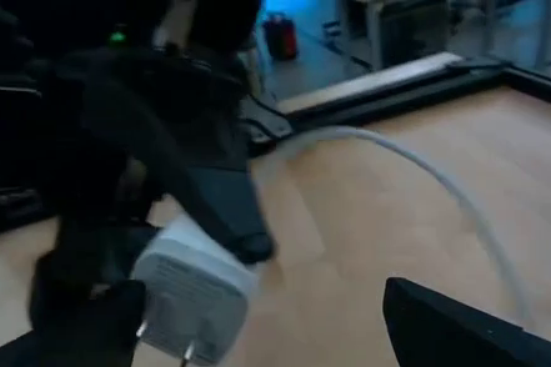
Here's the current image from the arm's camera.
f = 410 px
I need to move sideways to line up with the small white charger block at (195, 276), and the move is 0.7 in left.
